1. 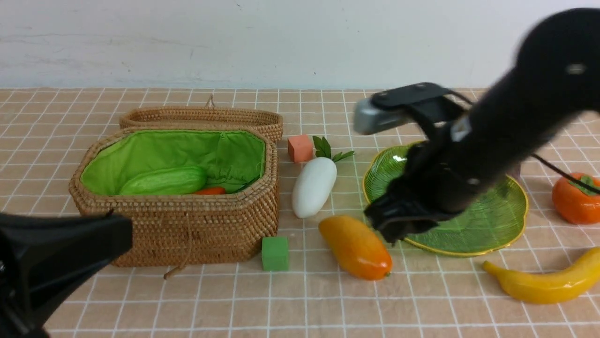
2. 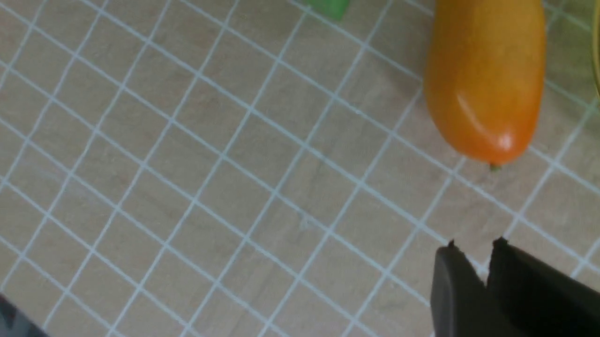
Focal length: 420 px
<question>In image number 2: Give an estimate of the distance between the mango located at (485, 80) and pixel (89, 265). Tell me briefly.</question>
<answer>Measured in 3D, the distance from the mango located at (485, 80) to pixel (89, 265) is 0.308 metres.</answer>
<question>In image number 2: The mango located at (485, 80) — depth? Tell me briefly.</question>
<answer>The depth of the mango located at (485, 80) is 0.230 metres.</answer>
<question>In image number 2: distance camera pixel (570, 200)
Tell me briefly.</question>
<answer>The estimated depth of pixel (570, 200) from the camera is 0.277 metres.</answer>
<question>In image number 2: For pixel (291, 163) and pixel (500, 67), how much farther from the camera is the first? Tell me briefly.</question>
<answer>The camera's distance to pixel (291, 163) is greater than its distance to pixel (500, 67) by 0.076 metres.</answer>
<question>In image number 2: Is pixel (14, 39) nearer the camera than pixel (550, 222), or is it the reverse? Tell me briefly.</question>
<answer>Between pixel (14, 39) and pixel (550, 222), the lens is nearest to pixel (550, 222).</answer>
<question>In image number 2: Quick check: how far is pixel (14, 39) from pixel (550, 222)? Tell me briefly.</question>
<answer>The distance from pixel (14, 39) to pixel (550, 222) is 0.426 metres.</answer>
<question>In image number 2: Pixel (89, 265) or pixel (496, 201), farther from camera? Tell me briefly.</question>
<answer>Between pixel (89, 265) and pixel (496, 201), the one lying at greater depth is pixel (89, 265).</answer>
